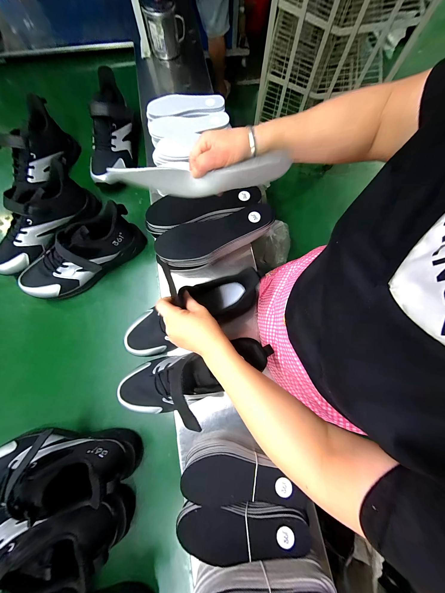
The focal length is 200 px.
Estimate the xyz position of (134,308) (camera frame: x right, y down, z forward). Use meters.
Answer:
(-0.214, 0.030, 0.492)

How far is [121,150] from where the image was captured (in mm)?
548

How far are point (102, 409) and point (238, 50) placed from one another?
7.986 ft

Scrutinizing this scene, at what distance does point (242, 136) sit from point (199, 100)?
1.490ft

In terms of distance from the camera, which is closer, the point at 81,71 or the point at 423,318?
the point at 423,318

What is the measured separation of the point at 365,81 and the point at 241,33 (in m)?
0.96

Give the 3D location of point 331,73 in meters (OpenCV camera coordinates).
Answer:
(0.599, -1.222, 1.102)

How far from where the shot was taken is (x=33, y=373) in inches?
17.90

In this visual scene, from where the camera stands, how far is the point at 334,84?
113.2 cm

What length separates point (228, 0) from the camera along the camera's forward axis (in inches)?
44.15

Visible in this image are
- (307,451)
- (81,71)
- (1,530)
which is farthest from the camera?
(81,71)

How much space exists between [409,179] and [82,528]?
0.62 metres

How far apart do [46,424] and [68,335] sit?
0.612 ft

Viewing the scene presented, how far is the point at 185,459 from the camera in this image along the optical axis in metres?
0.39

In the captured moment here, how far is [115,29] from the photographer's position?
80.8 centimetres

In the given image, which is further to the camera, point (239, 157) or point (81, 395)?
point (81, 395)

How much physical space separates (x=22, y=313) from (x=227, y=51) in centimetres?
212.6

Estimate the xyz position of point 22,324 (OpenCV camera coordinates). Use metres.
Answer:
(-0.474, 0.067, 0.477)

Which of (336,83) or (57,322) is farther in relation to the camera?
(336,83)

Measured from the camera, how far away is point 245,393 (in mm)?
246

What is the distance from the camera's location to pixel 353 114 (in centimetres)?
25.1

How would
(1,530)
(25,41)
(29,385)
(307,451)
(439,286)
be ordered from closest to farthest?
1. (439,286)
2. (307,451)
3. (1,530)
4. (29,385)
5. (25,41)

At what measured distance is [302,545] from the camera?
0.34m
